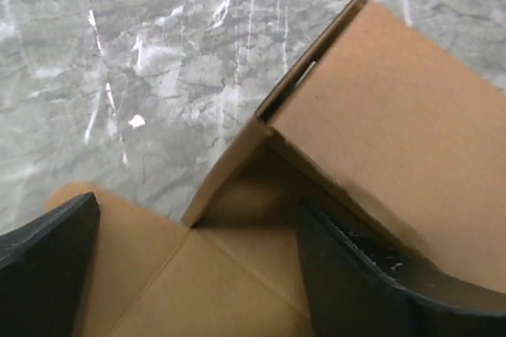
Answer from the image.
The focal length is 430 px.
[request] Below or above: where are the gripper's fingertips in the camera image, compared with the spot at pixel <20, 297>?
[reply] above
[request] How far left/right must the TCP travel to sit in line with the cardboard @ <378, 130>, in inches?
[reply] 1.7 inches to the right
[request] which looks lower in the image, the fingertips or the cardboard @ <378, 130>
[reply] the fingertips
